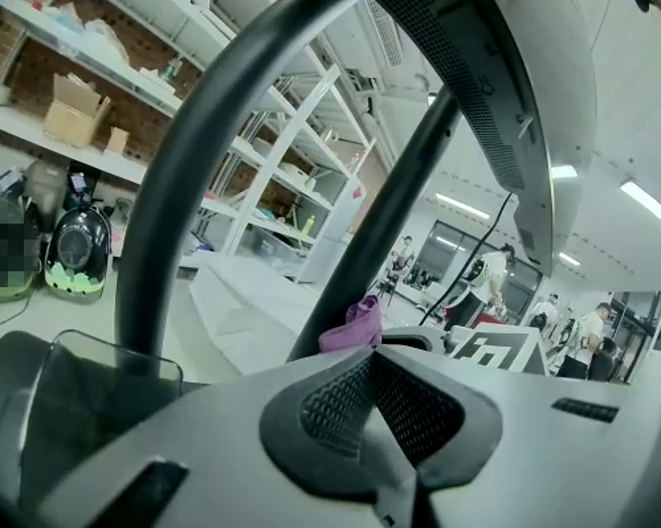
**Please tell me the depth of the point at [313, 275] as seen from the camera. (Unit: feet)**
8.7 feet

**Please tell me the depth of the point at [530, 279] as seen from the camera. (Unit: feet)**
11.6 feet

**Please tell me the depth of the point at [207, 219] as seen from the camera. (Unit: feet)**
5.8 feet

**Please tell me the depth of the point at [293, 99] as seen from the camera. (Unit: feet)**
5.7 feet

